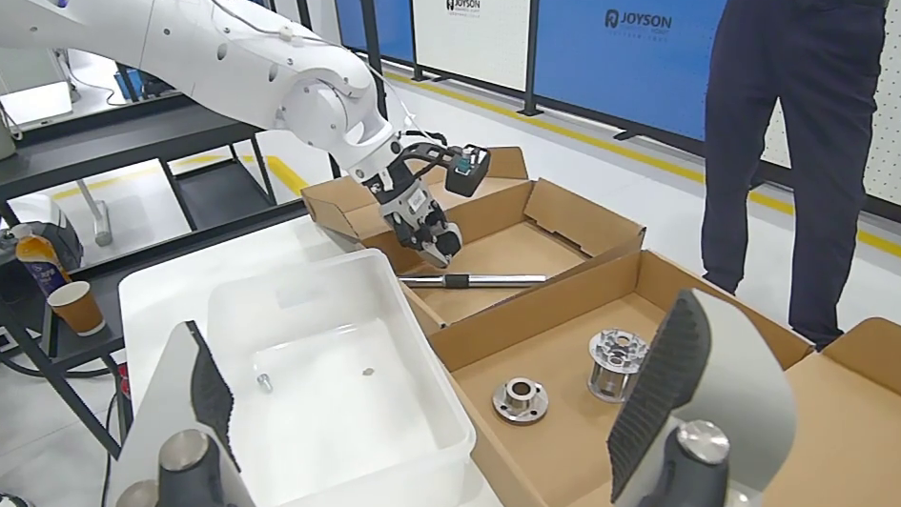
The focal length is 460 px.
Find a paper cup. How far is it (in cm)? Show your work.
Position in the image: (71, 301)
Endpoints: (64, 285), (89, 335)
Apparent size = √((89 − 64)² + (335 − 285)²) = 56 px
Real size ≈ 11.2 cm
Distance from the camera = focal length × real size / apparent size = 460 × 11.2 / 56 = 92.0 cm
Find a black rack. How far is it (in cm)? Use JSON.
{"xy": [220, 207], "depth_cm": 172.9}
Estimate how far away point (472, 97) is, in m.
3.324
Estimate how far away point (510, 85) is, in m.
2.950
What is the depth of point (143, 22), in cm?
38.9
